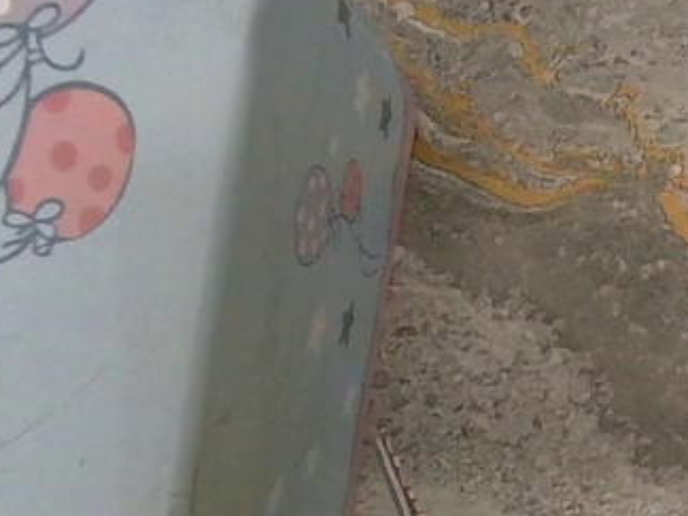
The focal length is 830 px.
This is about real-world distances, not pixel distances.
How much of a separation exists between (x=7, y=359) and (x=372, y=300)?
2.56 inches

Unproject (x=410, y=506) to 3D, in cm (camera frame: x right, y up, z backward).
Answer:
(1.1, -4.1, -13.8)

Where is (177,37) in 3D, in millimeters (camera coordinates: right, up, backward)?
(-14, 18, -71)

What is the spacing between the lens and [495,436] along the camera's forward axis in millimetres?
134

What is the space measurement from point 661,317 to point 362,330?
48mm

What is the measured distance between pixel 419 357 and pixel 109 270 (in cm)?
7.6

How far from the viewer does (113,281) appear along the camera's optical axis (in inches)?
2.79

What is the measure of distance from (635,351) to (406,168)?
48mm

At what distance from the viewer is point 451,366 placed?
13.7 cm

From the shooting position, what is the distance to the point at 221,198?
0.070 m

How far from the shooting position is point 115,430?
72mm

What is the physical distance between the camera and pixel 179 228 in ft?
0.230

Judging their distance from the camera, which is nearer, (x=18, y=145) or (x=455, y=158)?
(x=18, y=145)

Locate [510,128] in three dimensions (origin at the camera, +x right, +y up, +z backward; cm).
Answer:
(2.8, 2.1, -13.5)

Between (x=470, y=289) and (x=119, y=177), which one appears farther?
(x=470, y=289)

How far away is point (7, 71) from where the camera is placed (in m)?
0.074

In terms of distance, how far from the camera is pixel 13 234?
7.3 centimetres

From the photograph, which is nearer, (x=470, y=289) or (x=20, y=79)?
(x=20, y=79)

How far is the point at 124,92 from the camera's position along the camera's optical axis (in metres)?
0.072

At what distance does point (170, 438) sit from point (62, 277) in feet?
0.053

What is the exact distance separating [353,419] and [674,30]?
0.081 meters
